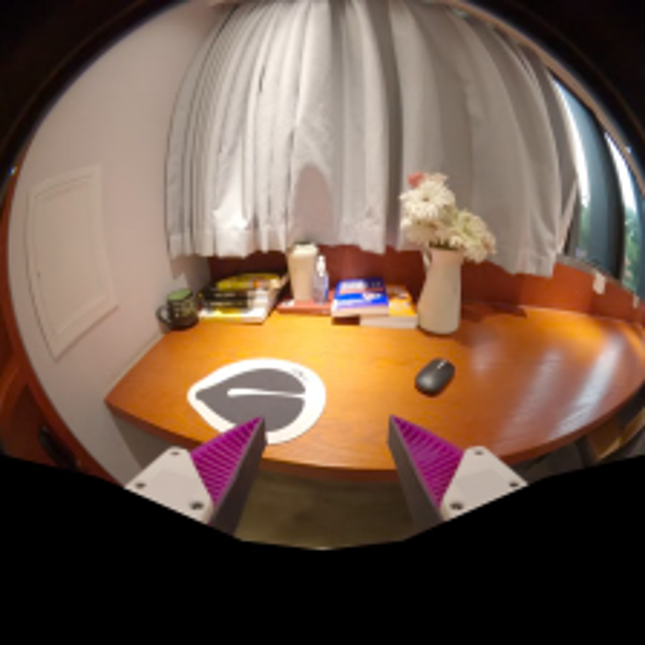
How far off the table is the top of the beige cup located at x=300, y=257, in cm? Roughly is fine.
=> 18 centimetres
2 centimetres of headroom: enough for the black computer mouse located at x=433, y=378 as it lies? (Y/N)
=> N
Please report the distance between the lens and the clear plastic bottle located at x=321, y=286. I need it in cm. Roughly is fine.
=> 69 centimetres
